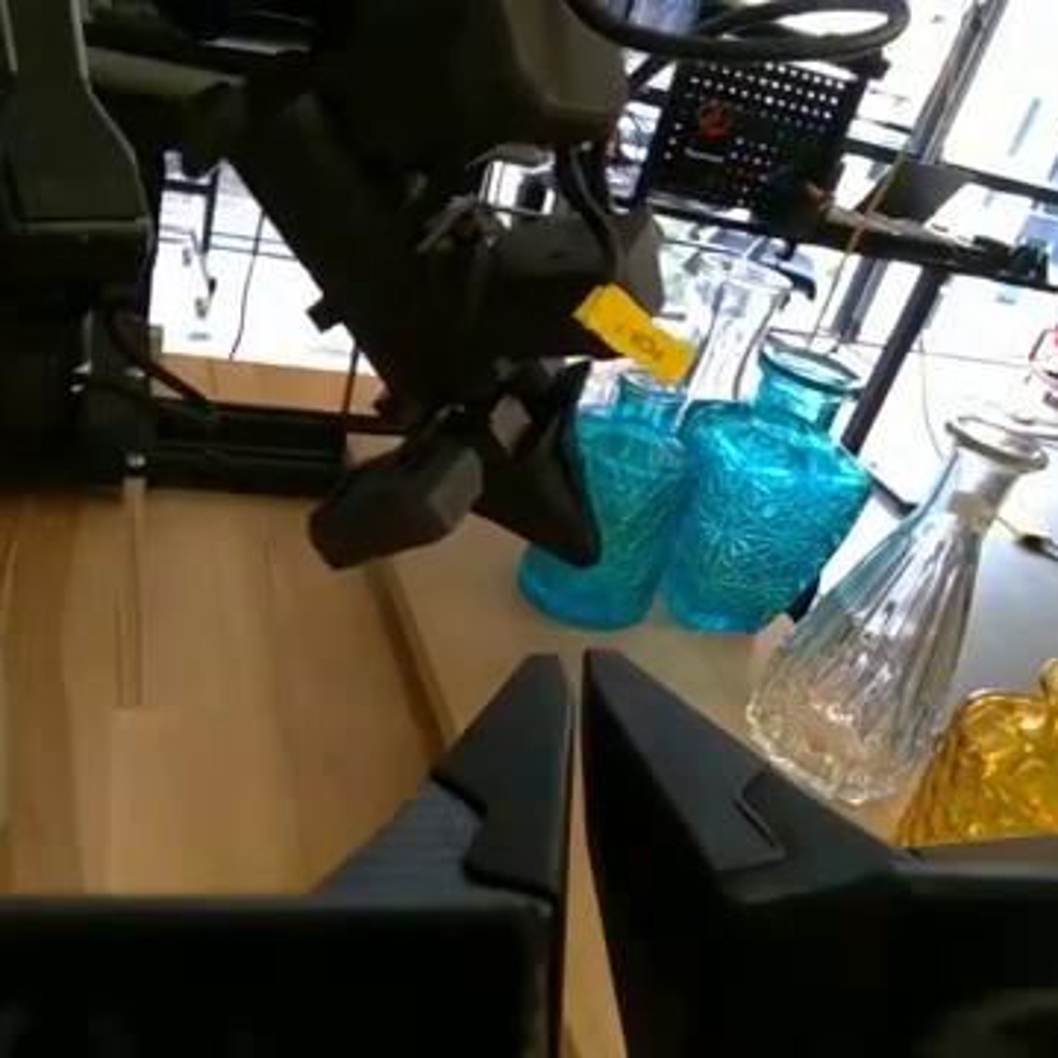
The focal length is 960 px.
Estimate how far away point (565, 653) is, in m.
0.41
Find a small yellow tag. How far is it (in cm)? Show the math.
Position in the image: (612, 312)
Edge pixels: (588, 295), (683, 374)
Span in pixels = sqrt((683 - 588)**2 + (374 - 295)**2) = 124 px
Real span ~ 4.1 cm
Distance = focal length * real span / span in pixels = 960 * 4.1 / 124 = 31.7 cm
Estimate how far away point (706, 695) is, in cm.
40.3
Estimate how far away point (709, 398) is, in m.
0.44
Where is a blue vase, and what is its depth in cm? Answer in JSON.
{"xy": [780, 486], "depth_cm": 39.6}
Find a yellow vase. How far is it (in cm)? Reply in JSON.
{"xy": [1056, 765], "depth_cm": 28.1}
